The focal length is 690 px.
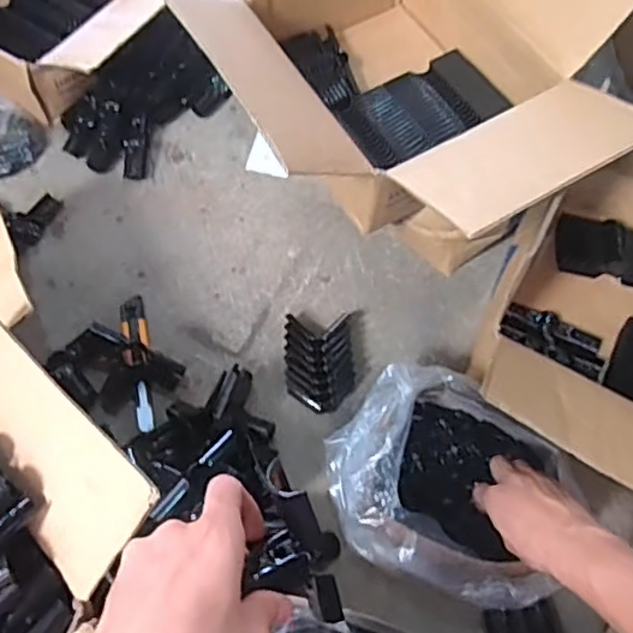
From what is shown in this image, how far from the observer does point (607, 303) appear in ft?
2.978

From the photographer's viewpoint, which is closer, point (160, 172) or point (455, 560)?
point (455, 560)

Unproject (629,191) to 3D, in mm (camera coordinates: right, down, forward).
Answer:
(425, -175, 953)

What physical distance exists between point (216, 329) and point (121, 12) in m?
0.483

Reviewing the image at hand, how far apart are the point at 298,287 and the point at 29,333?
36.4 centimetres

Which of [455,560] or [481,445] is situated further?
[481,445]

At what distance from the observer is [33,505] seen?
64.3cm

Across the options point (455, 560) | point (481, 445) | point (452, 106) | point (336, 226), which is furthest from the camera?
point (336, 226)

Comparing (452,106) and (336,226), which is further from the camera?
(336,226)

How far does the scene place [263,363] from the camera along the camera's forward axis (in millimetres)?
892

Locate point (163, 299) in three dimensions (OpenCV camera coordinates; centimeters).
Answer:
(-21.2, -2.6, 93.1)

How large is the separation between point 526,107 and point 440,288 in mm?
292

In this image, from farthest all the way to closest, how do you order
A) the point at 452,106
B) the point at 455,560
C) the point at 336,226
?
the point at 336,226, the point at 452,106, the point at 455,560

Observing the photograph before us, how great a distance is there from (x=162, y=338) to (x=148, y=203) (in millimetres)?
220

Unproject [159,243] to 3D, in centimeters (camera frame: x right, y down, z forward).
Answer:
(-22.9, -10.9, 96.8)

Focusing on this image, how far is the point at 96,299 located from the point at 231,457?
32.2 cm

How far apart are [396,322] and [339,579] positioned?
33.1 cm

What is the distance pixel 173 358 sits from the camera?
890mm

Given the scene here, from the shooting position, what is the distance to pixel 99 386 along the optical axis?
84.6 cm

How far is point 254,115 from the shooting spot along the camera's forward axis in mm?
662

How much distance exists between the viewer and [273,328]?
91.6 centimetres

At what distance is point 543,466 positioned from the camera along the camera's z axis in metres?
0.799

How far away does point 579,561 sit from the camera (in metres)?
0.586
